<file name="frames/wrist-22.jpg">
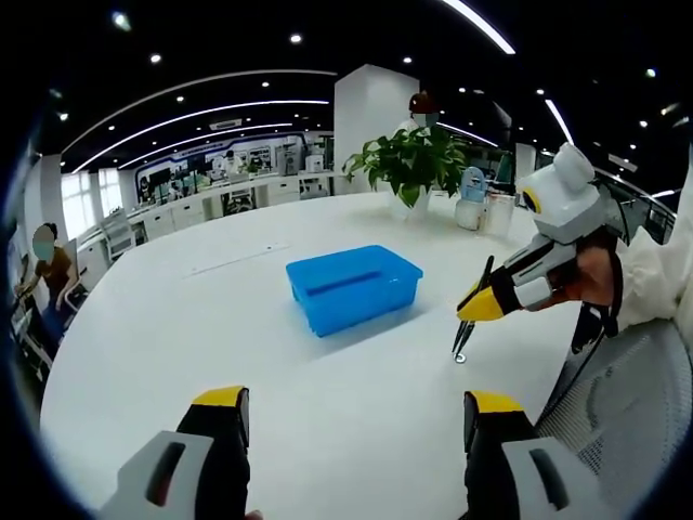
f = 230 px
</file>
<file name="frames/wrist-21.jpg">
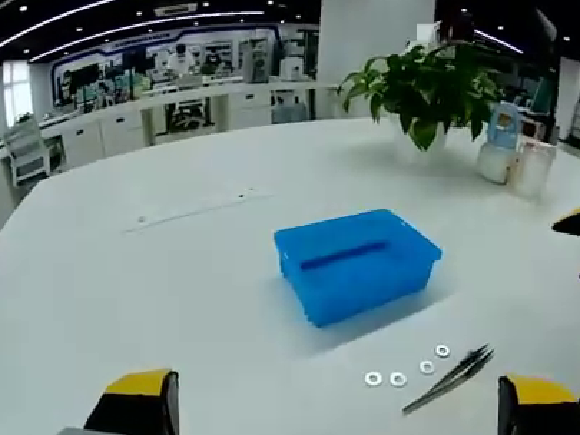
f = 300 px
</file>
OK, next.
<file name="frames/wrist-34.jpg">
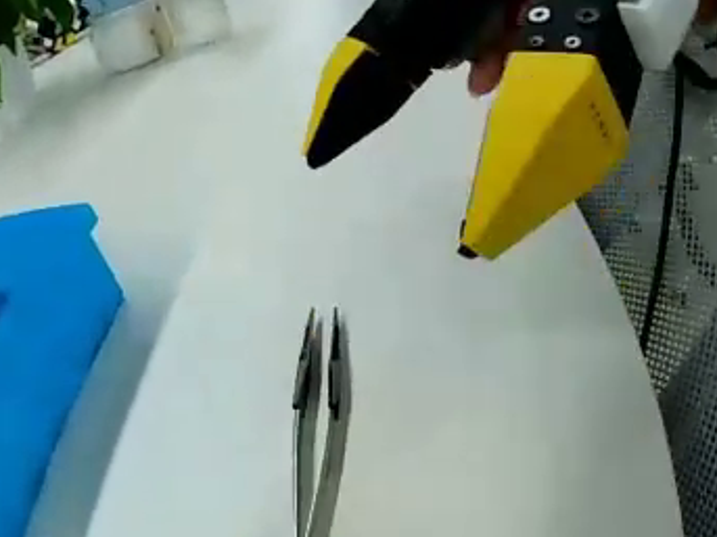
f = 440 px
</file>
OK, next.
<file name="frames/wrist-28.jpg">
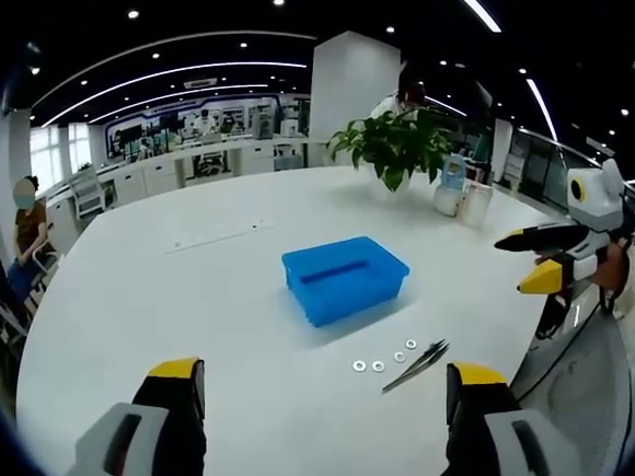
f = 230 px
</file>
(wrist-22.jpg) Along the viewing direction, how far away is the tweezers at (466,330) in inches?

8.7 inches

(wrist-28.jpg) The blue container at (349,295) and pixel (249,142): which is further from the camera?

pixel (249,142)

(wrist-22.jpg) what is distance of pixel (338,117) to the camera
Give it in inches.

103.6 inches

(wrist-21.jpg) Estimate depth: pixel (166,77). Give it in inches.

168.9 inches

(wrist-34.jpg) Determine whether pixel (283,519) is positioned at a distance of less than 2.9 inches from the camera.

no

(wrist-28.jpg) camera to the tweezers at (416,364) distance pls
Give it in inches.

9.5 inches

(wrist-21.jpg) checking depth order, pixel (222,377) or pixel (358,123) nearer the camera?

pixel (222,377)

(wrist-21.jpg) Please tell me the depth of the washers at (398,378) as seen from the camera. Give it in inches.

9.3 inches

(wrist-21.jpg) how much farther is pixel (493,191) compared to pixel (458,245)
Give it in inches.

6.7 inches

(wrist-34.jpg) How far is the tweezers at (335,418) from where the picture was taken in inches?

5.6 inches

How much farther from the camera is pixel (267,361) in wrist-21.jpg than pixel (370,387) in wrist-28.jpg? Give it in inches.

1.9 inches

